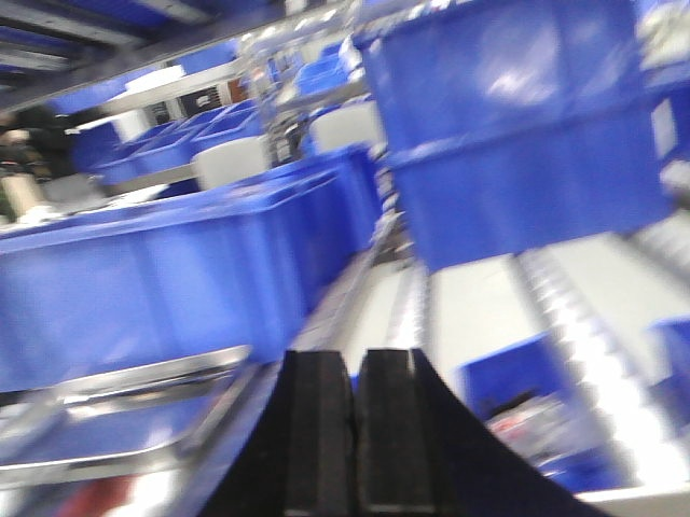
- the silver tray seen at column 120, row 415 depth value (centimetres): 53.0
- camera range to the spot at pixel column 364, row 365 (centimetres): 10.7
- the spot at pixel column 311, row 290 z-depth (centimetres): 62.7
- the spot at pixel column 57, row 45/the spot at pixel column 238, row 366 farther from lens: spot at pixel column 57, row 45
